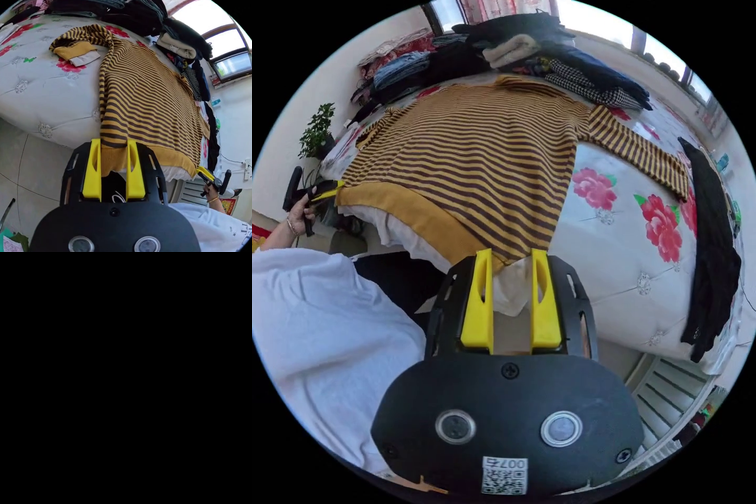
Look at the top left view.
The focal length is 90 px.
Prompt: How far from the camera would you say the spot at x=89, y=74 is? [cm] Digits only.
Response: 20.8

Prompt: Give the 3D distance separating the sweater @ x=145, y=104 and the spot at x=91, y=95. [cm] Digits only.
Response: 15.1

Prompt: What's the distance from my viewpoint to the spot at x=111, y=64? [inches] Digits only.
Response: 9.4

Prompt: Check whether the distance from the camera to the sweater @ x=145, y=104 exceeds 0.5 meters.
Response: no

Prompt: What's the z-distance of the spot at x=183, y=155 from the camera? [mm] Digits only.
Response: 319

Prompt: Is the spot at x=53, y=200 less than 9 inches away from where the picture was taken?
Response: no

